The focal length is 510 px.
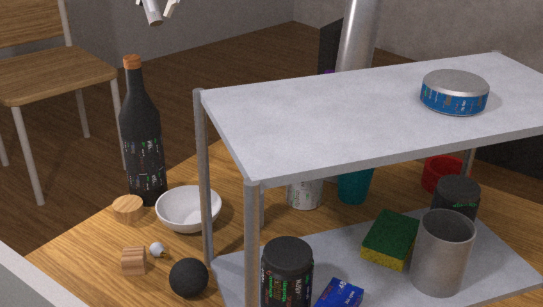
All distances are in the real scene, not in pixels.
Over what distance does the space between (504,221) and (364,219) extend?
276 millimetres

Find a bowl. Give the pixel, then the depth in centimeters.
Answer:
(184, 208), 101.2 centimeters

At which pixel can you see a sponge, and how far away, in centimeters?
[390, 240], 88.4 centimeters

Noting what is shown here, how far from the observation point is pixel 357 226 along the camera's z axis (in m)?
0.966

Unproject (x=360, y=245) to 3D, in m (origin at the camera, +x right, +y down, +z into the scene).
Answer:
(0.159, 0.165, 0.921)

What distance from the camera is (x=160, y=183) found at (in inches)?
39.95

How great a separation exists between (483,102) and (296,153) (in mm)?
265

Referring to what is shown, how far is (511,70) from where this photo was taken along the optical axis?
31.75 inches

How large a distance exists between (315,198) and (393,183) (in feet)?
0.673

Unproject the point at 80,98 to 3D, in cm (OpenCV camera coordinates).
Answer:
(-88.3, -25.6, 237.1)

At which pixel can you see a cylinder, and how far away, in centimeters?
[128,209], 97.2 centimeters

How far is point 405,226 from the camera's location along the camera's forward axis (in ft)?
3.004

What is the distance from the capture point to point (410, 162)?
3.890 feet

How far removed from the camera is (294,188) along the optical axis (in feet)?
3.284

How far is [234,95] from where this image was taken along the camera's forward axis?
0.707m

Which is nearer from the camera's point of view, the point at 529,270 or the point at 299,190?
the point at 529,270

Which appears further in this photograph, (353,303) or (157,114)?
(157,114)

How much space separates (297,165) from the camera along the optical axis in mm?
558

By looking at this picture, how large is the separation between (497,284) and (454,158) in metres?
0.339

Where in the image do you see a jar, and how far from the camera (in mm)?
(286, 273), 715 mm

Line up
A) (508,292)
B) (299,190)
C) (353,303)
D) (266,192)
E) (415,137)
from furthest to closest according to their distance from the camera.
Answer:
(266,192) > (299,190) > (508,292) > (353,303) > (415,137)
